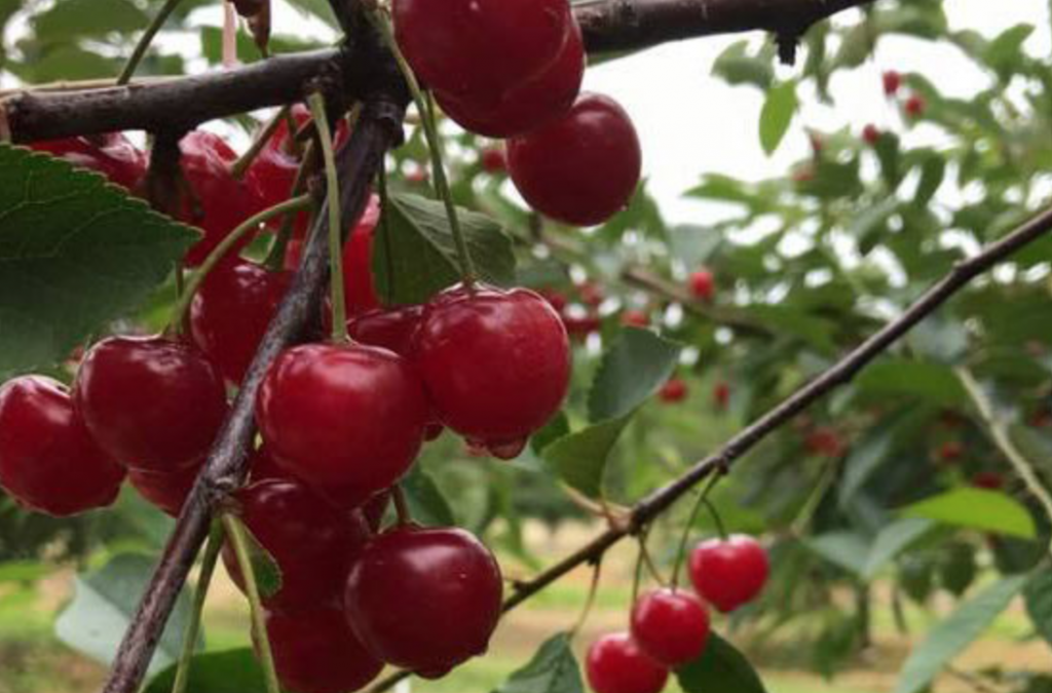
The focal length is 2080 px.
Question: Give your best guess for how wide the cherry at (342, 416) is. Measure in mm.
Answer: 21

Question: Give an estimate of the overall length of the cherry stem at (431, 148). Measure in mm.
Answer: 38

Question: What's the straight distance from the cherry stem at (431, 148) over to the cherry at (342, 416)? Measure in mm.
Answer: 41

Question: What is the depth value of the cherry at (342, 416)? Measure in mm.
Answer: 253

